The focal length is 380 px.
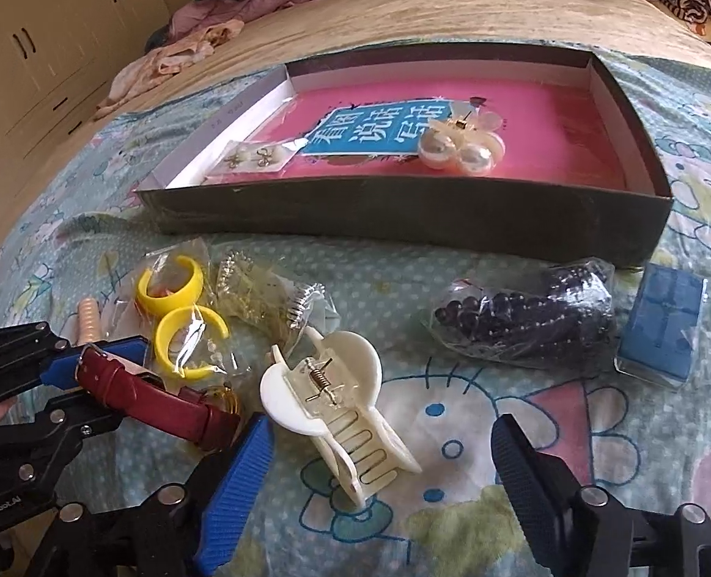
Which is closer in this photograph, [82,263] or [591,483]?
[591,483]

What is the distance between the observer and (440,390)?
0.453 ft

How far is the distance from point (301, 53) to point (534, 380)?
1.843 ft

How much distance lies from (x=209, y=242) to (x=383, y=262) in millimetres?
113

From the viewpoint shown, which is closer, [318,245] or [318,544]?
[318,544]

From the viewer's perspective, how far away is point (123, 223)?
267 millimetres

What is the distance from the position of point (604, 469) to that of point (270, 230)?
7.61 inches

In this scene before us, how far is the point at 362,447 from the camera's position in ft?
0.362

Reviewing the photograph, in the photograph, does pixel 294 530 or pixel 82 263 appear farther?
pixel 82 263

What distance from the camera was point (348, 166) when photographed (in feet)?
0.744

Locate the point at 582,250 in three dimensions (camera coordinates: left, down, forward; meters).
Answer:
(-0.097, -0.019, 0.141)

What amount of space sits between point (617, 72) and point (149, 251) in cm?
44.6

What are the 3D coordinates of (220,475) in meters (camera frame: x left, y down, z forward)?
(0.034, 0.045, 0.080)

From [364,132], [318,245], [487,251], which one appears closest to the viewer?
[487,251]

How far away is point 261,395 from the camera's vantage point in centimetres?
11.4

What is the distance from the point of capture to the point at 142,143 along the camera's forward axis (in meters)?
0.426

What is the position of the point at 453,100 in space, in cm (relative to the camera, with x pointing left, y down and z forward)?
(-7.3, -14.9, 26.0)

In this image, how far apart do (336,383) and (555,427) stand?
8.0 cm

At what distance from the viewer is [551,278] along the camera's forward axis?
12.7 centimetres

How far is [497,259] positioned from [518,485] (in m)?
0.106

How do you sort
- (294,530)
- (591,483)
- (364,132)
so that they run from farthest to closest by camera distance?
(364,132)
(294,530)
(591,483)

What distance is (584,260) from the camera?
0.423 feet

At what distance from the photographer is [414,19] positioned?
1.671 feet
